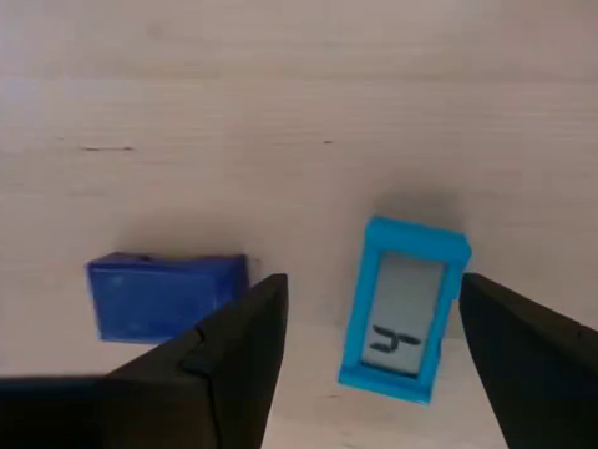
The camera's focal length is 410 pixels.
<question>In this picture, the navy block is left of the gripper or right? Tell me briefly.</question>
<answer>The navy block? left.</answer>
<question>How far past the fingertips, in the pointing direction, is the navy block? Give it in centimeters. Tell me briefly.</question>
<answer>Still 3.9 cm.</answer>
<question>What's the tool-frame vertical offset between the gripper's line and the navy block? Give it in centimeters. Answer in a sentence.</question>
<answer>Go 2.5 cm down.</answer>
